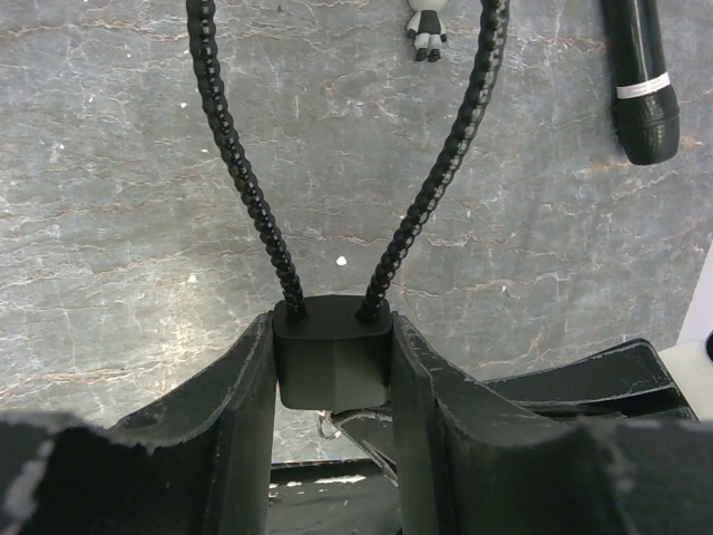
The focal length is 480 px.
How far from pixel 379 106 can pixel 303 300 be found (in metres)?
0.21

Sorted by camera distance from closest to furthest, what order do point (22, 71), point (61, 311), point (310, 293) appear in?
point (22, 71) → point (61, 311) → point (310, 293)

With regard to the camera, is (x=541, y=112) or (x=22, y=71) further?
(x=541, y=112)

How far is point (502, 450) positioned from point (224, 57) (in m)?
0.27

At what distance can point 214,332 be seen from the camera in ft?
0.96

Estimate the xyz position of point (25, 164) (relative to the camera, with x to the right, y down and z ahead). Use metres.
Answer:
(-0.160, -0.050, 0.227)

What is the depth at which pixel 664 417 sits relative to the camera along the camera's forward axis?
0.17 meters

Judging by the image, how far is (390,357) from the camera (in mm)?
136

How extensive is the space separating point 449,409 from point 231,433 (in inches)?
1.38

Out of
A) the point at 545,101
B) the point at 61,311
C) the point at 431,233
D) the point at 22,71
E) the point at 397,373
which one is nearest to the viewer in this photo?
the point at 397,373

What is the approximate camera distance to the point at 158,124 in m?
0.25

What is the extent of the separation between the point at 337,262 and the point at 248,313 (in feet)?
0.22

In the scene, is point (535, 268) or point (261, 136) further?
point (535, 268)

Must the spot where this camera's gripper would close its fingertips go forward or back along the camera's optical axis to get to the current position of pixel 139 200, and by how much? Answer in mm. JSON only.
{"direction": "forward", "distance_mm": 106}

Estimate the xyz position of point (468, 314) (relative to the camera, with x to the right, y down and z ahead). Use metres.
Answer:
(0.090, 0.038, 0.394)

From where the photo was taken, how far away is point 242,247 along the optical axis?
0.29 meters

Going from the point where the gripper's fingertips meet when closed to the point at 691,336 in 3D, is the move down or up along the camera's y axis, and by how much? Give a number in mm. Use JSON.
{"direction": "down", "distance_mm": 62}

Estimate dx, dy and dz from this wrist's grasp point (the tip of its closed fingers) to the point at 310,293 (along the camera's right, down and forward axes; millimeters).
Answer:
(-24, -2, 170)

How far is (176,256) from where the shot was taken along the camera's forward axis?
0.27m

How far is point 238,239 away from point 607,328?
39.3cm

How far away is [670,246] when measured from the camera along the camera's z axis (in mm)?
515

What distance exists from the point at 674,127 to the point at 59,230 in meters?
0.45

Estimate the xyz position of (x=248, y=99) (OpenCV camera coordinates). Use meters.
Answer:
(-0.061, -0.095, 0.271)

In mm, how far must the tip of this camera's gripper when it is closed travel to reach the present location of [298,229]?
164

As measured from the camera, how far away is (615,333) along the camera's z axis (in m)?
0.50

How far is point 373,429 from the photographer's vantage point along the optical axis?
0.17 m

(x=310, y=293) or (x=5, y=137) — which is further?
(x=310, y=293)
